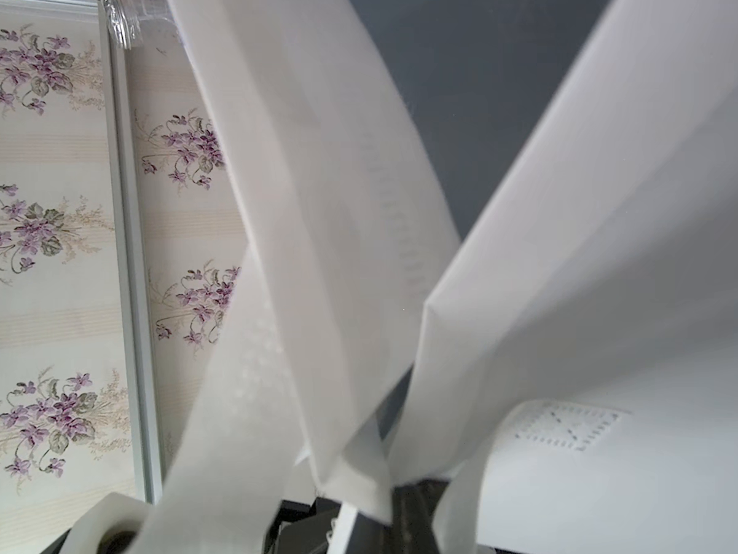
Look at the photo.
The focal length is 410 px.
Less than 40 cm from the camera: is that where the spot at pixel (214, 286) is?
Nope.
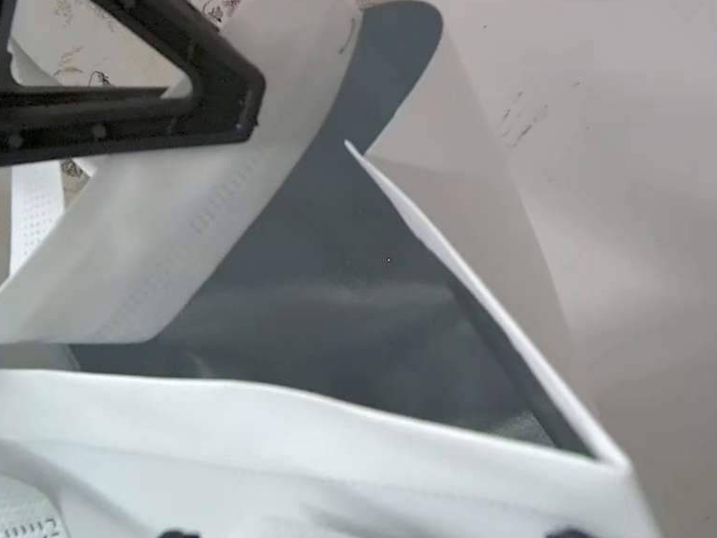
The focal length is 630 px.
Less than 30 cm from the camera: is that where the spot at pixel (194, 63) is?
Yep.
